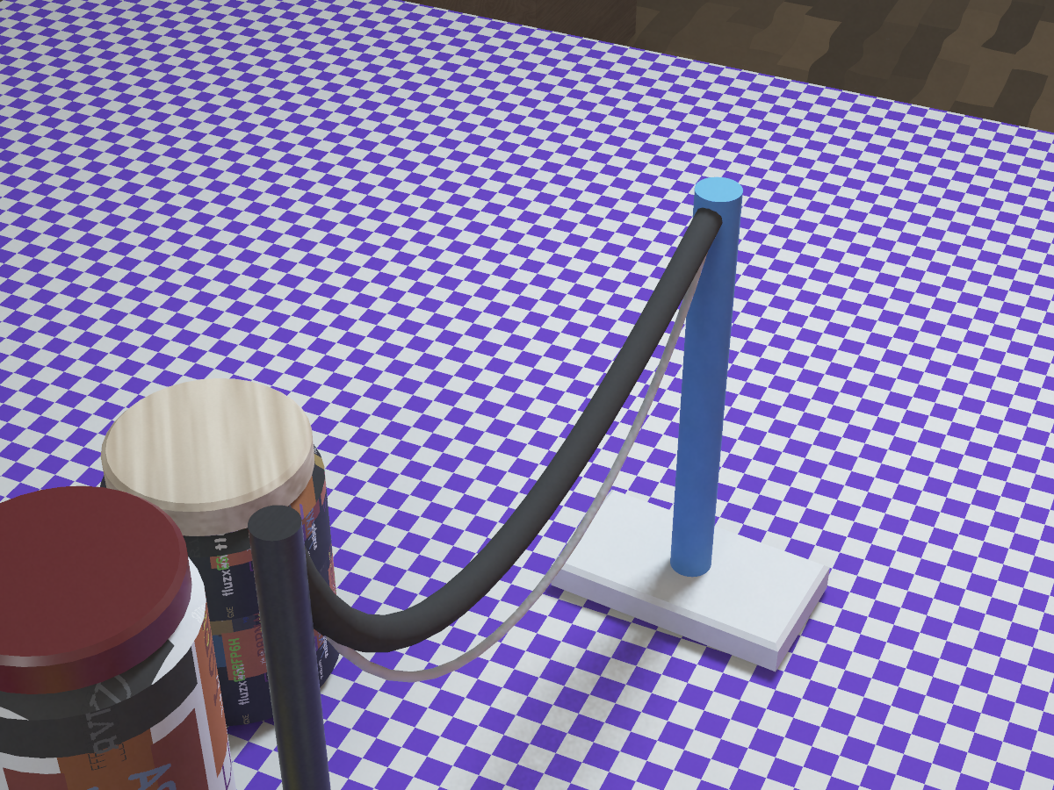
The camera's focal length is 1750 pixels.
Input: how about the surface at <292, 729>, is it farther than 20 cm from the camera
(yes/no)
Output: Yes.
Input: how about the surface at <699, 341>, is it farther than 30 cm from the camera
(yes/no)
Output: Yes.
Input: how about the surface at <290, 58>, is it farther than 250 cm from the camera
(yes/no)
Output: No.
